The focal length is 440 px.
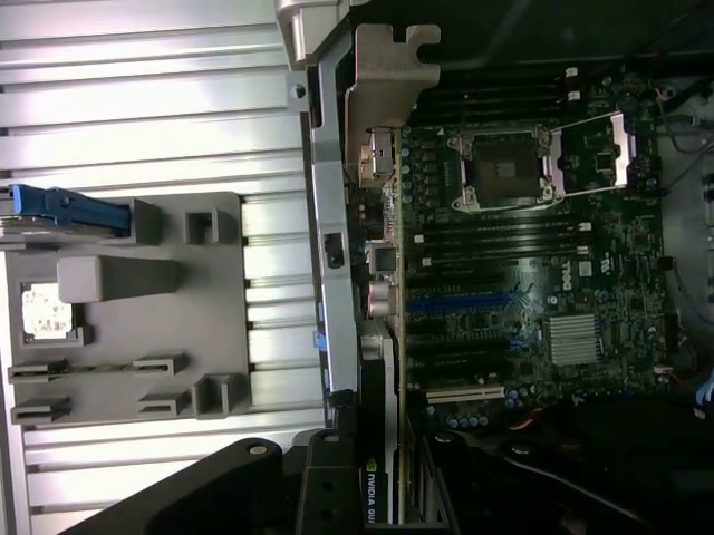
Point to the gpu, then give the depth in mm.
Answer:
(382, 334), 149 mm

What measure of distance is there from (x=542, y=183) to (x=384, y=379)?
1.048 feet

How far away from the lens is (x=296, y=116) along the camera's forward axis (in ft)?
1.346

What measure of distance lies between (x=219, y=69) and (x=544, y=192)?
321 mm

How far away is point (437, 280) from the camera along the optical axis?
39.5cm

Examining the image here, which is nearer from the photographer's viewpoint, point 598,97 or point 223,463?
point 223,463

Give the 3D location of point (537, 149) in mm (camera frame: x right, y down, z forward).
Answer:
(163, -111, 393)

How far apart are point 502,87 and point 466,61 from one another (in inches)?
1.57

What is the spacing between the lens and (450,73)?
39.1 cm

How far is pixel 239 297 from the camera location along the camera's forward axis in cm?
40.9

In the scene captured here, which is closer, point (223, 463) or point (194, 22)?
point (223, 463)

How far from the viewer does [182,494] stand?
0.081 m

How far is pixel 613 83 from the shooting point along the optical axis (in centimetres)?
39.8

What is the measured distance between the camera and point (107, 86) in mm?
408

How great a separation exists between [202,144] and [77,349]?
8.80 inches

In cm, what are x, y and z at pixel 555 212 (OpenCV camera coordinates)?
(18.1, -5.5, 39.7)

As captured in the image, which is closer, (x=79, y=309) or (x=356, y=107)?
(x=356, y=107)

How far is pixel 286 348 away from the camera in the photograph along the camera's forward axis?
415mm
